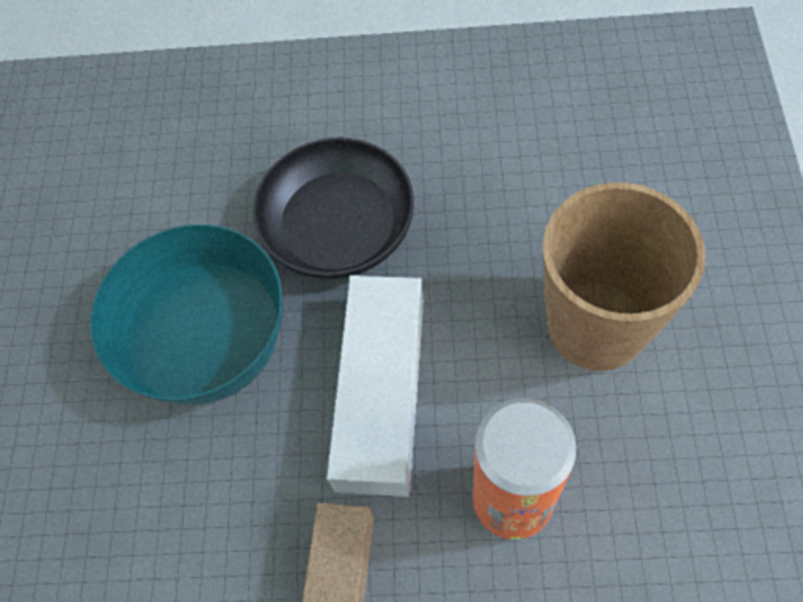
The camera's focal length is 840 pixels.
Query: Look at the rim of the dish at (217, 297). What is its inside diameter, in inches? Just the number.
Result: 5.3
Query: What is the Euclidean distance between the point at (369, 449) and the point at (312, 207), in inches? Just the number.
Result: 8.5
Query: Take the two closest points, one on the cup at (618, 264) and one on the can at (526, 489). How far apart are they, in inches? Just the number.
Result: 2.7
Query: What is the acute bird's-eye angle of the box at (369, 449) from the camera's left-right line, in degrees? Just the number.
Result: 86
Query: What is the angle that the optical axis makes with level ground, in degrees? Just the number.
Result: 64
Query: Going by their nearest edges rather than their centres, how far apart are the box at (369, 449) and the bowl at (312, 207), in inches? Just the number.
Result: 0.3
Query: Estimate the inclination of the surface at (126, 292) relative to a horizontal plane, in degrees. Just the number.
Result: 74
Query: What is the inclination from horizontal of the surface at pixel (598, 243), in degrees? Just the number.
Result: 83
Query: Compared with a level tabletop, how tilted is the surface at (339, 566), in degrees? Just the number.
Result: 0
